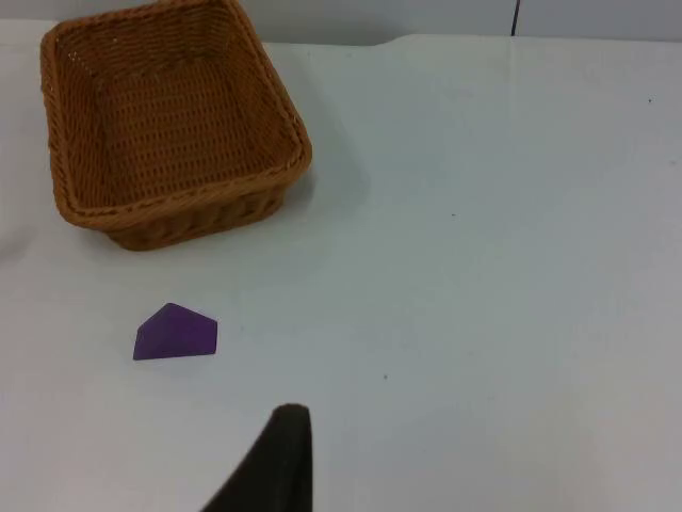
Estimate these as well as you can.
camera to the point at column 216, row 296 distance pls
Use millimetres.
499 mm
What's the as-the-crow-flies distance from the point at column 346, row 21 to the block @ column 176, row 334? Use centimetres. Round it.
45 cm
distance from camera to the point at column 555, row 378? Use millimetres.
442 mm
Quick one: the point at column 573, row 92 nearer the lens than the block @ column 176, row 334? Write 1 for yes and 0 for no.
0
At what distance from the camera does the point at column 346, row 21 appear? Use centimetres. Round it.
74 cm
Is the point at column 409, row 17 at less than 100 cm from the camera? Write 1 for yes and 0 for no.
1
